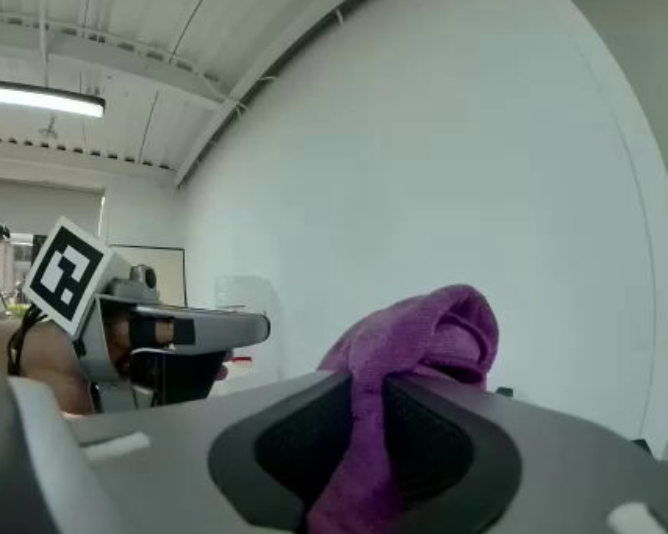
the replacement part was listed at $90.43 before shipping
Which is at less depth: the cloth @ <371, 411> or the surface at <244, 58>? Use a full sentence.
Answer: Looking at the cloth @ <371, 411> and the surface at <244, 58>, what sits nearer the lens is the cloth @ <371, 411>.
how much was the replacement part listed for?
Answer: $90.43
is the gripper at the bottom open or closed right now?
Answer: closed, gripping something
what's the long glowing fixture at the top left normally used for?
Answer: lighting up the room
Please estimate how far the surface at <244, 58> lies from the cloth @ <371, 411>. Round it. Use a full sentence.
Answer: The cloth @ <371, 411> lies at a distance from the surface at <244, 58> of about 2.3 metres.
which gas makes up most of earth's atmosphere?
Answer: nitrogen
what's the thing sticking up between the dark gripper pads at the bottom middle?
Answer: it's a bunched-up purple cloth.
